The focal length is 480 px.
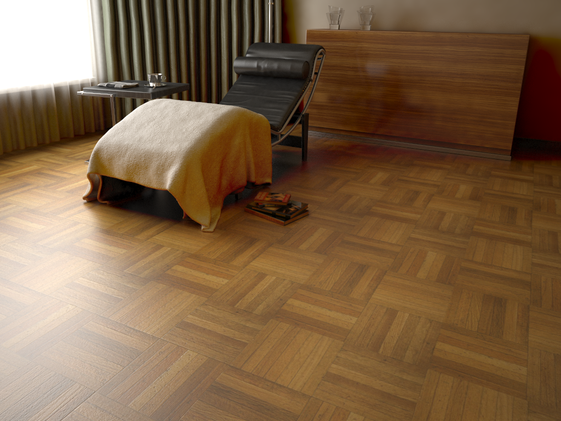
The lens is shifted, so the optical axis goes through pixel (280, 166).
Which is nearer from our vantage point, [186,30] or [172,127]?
[172,127]

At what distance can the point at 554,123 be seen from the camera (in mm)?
3761

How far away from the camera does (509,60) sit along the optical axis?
340 cm

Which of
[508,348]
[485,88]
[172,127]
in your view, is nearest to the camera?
[508,348]

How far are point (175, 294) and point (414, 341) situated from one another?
2.79 feet

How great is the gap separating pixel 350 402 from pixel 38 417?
80 cm

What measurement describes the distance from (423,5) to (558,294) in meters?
2.82

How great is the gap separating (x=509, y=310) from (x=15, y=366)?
1608mm

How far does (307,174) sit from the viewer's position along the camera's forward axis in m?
3.18

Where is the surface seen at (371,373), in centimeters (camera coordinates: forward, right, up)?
(139, 26, -59)

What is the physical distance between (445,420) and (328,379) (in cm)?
32

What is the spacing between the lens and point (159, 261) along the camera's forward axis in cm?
201

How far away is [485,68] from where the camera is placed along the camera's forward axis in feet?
11.4

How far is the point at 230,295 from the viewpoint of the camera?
1.77 metres

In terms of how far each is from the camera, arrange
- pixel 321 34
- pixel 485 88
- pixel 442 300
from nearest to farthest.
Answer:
pixel 442 300 → pixel 485 88 → pixel 321 34

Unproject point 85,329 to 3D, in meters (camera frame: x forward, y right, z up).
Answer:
(1.57, -0.63, -0.53)

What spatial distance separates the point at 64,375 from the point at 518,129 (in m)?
3.68

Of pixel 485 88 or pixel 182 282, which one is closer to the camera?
pixel 182 282

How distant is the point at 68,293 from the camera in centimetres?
177

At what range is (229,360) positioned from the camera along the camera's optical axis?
1.43 meters

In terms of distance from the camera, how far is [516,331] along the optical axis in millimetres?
1595

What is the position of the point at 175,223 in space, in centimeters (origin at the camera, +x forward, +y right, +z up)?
(238, -52, -28)
